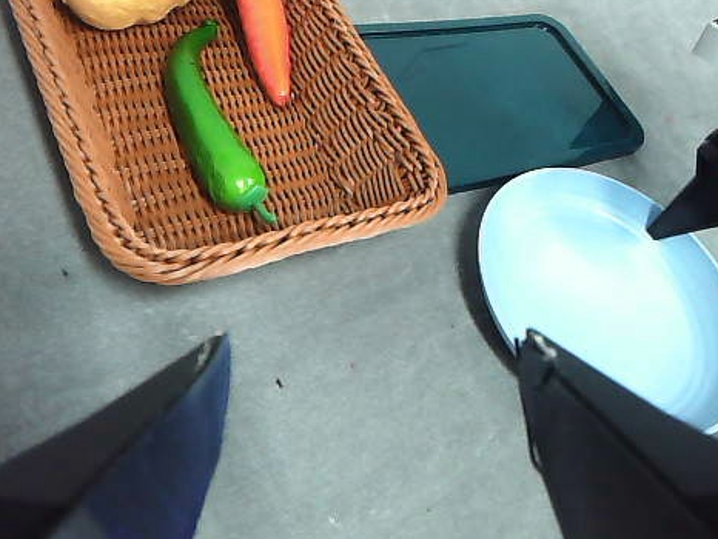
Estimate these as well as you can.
Moving the pepper over to the plate at (612,290) requires a horizontal shift in the frame to the right.
direction to move the pepper to reach the basket at (381,105), left or right: right
The vertical direction in the picture that takes the plate at (612,290) to the basket at (381,105) is up.
